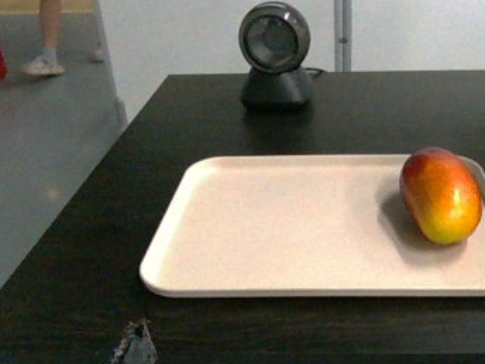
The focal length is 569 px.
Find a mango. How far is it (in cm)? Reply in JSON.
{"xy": [440, 196], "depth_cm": 45.7}
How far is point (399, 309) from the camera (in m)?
0.416
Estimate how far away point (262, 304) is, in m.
0.427
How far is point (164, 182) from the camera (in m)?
0.592
